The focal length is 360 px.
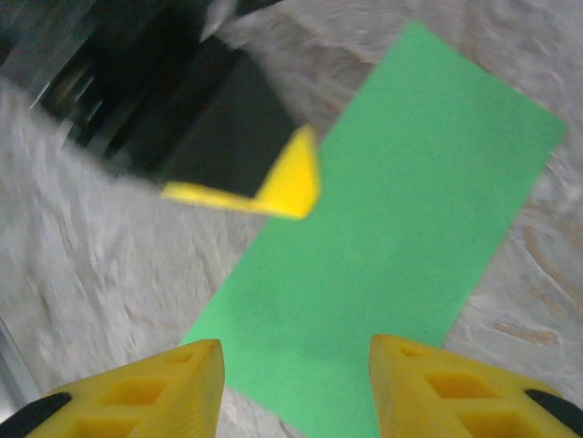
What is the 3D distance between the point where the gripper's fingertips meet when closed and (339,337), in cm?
8.3

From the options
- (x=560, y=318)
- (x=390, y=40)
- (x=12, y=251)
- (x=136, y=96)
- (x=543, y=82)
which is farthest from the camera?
(x=12, y=251)

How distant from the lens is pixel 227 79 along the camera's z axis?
0.123m

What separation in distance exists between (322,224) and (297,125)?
0.207 feet

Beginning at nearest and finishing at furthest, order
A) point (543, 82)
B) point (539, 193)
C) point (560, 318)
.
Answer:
point (560, 318)
point (539, 193)
point (543, 82)

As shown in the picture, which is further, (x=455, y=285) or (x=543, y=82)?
(x=543, y=82)

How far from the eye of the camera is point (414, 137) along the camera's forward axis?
189 mm

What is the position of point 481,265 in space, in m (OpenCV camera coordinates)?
(0.091, 0.022, 0.170)

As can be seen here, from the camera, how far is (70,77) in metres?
0.091

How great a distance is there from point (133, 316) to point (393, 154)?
7.34 inches

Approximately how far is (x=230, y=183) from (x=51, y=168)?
0.907 ft

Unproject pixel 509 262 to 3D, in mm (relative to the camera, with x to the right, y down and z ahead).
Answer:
(102, 20, 167)

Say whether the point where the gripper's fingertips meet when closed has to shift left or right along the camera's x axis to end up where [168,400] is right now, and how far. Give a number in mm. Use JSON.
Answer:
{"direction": "left", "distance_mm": 23}

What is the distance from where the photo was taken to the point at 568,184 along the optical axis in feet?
0.559

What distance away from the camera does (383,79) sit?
0.645ft

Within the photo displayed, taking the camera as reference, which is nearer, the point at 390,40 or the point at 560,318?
the point at 560,318

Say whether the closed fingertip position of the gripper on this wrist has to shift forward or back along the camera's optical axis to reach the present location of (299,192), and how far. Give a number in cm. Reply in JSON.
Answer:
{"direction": "forward", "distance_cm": 5.4}

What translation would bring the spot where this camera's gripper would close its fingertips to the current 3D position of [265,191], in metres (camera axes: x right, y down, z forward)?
(-0.011, -0.046, 0.036)

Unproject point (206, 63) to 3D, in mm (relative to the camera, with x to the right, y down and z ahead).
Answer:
(-30, -55, 124)

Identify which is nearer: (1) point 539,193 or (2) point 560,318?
(2) point 560,318

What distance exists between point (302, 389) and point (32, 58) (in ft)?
0.529

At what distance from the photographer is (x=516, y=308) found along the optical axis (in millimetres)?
159

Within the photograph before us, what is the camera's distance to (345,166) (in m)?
0.187

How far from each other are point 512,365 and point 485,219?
0.221 feet

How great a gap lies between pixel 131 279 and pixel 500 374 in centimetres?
22.6

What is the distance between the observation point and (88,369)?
22.3 cm

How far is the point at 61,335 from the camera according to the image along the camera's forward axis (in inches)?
9.50
